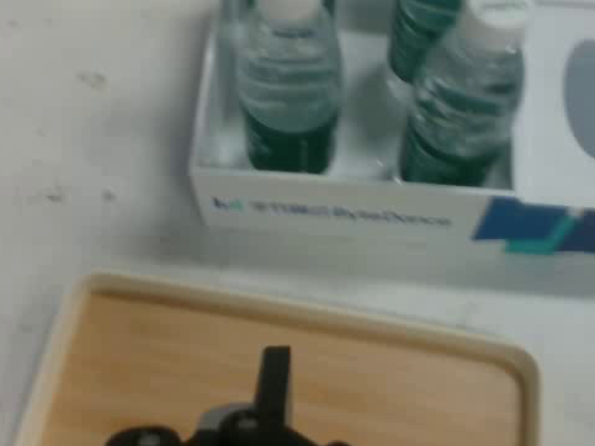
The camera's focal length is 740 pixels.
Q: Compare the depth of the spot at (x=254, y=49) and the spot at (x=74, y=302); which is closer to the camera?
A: spot at (x=254, y=49)
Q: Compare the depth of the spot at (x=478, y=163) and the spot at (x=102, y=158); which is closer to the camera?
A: spot at (x=478, y=163)
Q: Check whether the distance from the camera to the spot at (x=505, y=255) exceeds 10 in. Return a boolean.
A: True
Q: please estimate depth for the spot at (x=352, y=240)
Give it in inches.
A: 19.8
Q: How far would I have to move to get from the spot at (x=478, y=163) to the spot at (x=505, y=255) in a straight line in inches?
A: 3.8
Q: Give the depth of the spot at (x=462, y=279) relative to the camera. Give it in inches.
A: 19.3
